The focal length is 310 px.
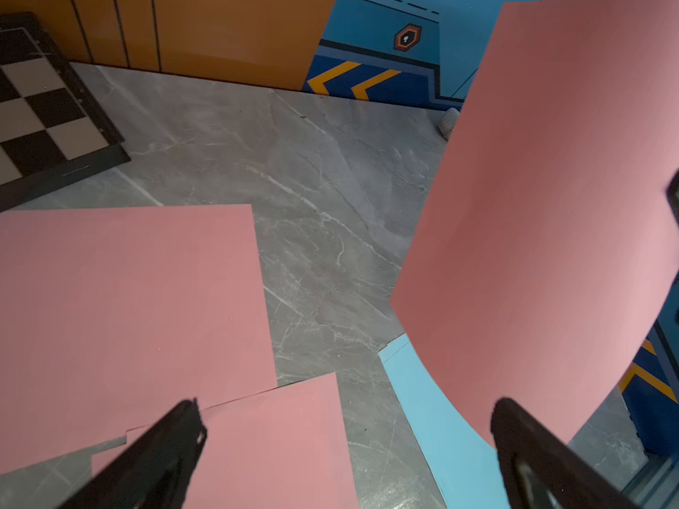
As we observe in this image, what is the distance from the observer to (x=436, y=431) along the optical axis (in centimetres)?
41.0

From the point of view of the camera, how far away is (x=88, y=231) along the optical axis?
0.318 meters

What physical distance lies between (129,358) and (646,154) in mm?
431

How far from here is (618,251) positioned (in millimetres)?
185

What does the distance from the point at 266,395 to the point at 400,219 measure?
0.304m

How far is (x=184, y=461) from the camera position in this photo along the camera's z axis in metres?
0.089

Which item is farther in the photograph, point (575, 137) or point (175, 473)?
point (575, 137)

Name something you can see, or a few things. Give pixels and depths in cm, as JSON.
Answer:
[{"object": "hanging sheet", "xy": [559, 211], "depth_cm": 19.2}]

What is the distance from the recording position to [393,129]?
0.545 m

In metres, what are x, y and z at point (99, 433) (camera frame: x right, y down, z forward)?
(-0.210, 0.147, 0.281)

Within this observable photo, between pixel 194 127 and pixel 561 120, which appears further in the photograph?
pixel 194 127

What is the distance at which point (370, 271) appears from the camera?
44.0 cm

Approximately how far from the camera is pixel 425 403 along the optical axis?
1.364 feet

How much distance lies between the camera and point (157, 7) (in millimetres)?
339

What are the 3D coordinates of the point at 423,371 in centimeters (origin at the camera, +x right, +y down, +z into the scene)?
(11.7, 15.2, 43.0)

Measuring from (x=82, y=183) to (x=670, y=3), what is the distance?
1.596 ft

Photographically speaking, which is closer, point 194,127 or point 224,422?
point 224,422

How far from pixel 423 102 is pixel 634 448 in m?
0.736
